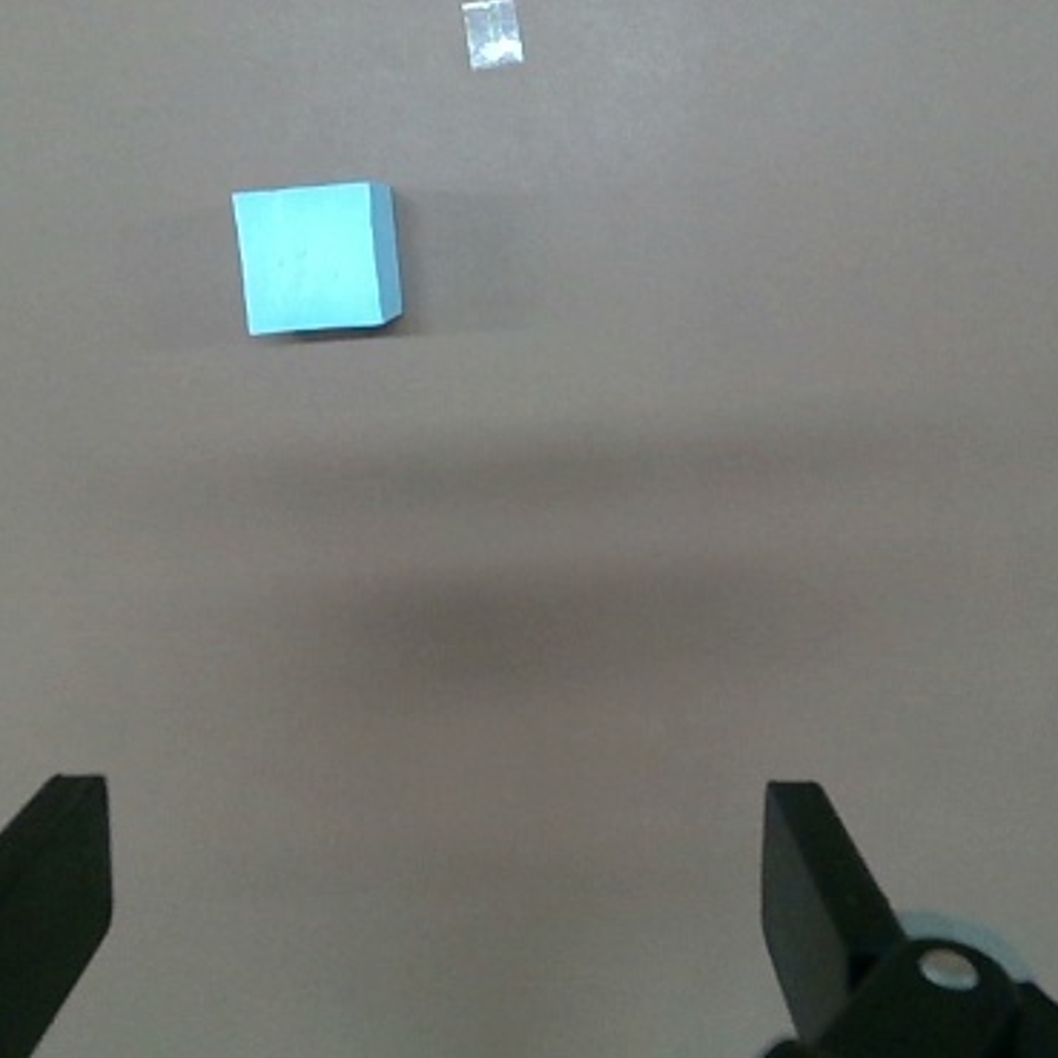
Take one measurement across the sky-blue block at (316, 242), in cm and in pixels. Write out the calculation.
Actual size: about 5.9 cm
Edges: (312, 188), (324, 328)
Size in the image = sqrt((324 - 312)^2 + (328 - 188)^2) = 141 px
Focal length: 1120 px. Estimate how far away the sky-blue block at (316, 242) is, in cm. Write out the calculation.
Distance from the camera = focal length * actual size / size in the image = 1120 * 5.9 / 141 = 46.9 cm
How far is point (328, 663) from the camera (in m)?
0.56
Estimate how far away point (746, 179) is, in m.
0.51
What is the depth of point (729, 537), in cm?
54.1
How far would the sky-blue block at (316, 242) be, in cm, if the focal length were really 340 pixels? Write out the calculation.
Distance from the camera = focal length * actual size / size in the image = 340 * 5.9 / 141 = 14.2 cm
